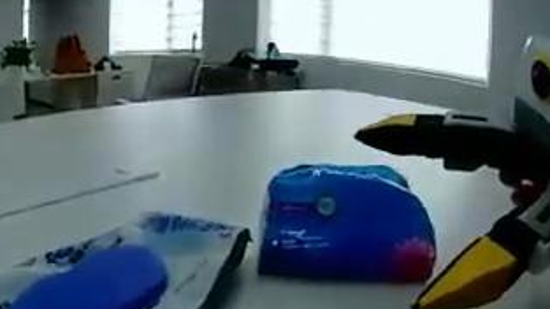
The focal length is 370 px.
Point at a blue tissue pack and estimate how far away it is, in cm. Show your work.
Location: (340, 222)
Endpoints: (347, 165), (347, 280)
Span in the image = 280 − 165 = 115 px
True span ≈ 8.7 cm
Depth = focal length × true span / span in the image = 370 × 8.7 / 115 = 28.0 cm
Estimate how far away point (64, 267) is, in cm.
23.3
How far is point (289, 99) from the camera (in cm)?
130.0
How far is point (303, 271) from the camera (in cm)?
26.1
